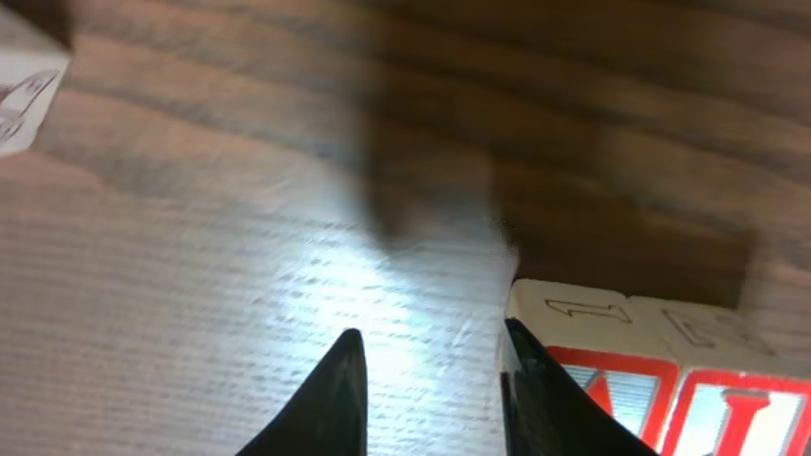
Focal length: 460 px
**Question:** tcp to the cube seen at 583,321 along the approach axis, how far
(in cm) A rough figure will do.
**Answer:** 1 centimeter along the approach axis.

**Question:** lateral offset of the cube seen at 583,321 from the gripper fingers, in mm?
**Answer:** 36 millimeters right, more or less.

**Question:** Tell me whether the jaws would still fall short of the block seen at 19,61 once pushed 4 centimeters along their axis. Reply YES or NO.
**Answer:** NO

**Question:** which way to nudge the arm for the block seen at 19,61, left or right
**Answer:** Left, as far as I can tell.

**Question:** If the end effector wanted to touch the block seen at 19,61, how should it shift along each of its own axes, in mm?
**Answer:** Move 83 millimeters left, 57 millimeters up and 26 millimeters forward.

